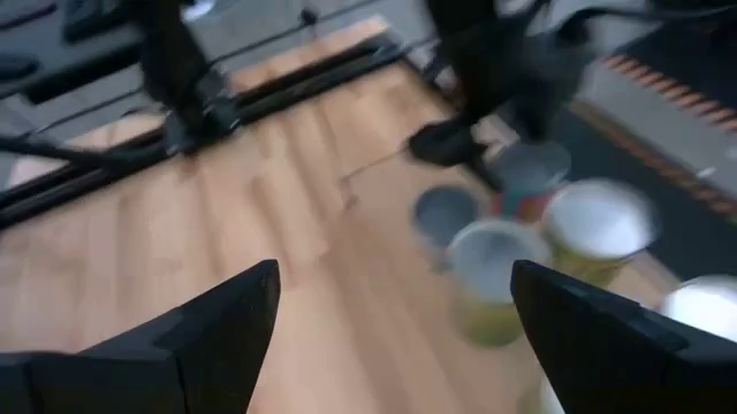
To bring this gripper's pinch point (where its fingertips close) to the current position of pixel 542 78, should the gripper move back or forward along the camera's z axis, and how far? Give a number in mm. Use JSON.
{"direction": "forward", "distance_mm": 160}

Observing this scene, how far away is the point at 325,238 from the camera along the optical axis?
1.573ft

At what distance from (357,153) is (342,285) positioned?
0.698ft

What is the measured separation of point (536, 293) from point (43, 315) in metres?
0.614

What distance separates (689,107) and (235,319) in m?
2.128

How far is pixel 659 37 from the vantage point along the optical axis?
75.24 inches

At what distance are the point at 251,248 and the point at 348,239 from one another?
0.422ft

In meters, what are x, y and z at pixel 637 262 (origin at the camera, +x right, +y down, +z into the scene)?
(0.255, 0.049, 0.351)

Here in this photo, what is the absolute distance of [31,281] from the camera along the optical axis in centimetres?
52.2

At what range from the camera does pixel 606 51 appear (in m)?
1.932

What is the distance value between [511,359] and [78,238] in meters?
0.608

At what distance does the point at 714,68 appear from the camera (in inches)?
67.49

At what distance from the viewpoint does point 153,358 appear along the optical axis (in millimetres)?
55

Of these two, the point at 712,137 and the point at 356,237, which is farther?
the point at 712,137

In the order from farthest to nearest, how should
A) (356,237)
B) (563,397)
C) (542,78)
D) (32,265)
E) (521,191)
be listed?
(32,265) > (356,237) > (521,191) > (542,78) > (563,397)

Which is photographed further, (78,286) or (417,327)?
(78,286)

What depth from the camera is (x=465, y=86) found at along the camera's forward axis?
0.308 meters

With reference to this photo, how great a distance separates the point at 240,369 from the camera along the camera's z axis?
8.1cm

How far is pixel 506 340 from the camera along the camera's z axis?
1.035 ft

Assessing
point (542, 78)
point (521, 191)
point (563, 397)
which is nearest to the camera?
point (563, 397)

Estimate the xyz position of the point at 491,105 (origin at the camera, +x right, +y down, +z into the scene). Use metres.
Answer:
(0.103, -0.087, 0.310)

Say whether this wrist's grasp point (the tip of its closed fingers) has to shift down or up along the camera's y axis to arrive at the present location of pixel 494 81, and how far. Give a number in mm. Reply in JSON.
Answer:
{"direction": "up", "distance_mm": 121}

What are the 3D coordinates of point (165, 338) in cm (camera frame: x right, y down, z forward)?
(-3.4, 2.1, 6.2)

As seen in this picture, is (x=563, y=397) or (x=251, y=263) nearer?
(x=563, y=397)

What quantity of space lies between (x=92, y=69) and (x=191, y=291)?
63.3 cm

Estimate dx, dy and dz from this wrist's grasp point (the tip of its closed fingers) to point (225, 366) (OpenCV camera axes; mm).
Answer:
(-39, 13, -35)

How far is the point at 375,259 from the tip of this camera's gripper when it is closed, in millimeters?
341
